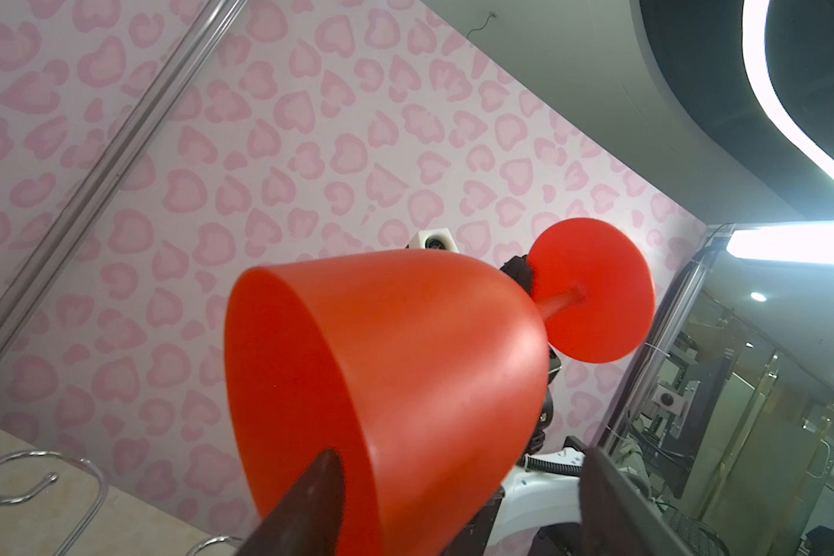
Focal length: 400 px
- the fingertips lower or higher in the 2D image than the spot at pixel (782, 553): higher
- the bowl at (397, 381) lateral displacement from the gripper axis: 0.6in to the left
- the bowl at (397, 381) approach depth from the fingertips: 0.6in
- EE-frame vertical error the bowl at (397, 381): 0.5in up
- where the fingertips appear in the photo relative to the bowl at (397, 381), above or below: below
